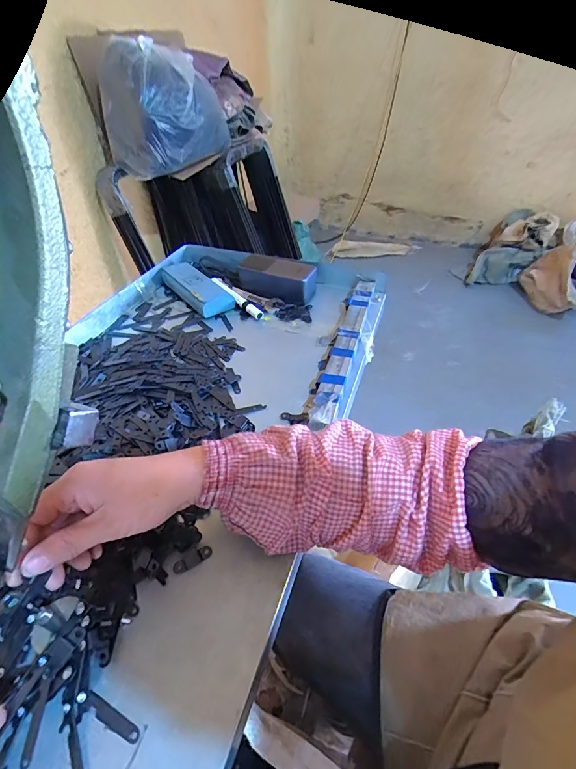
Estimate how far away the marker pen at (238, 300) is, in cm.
64.4
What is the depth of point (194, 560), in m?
0.337
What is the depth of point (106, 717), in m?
0.258
